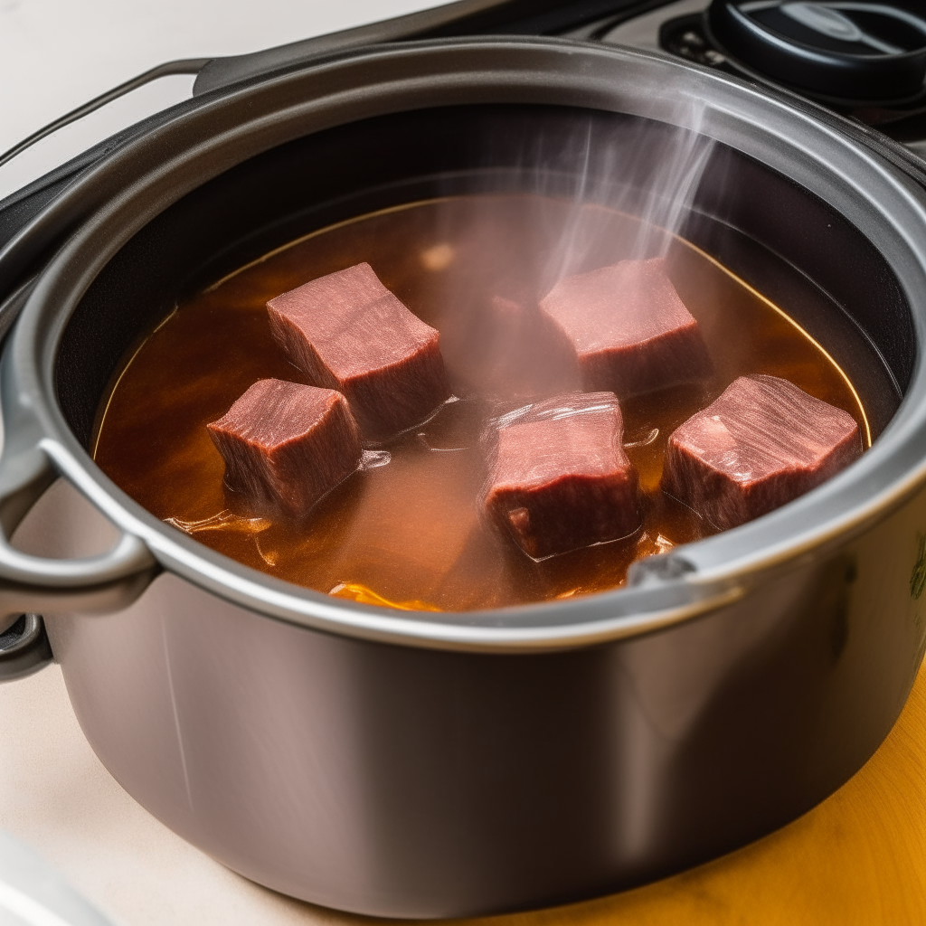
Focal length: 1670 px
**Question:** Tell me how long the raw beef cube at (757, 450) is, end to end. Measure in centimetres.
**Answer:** 5.5 cm.

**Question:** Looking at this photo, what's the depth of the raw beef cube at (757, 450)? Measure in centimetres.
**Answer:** 45.4 cm.

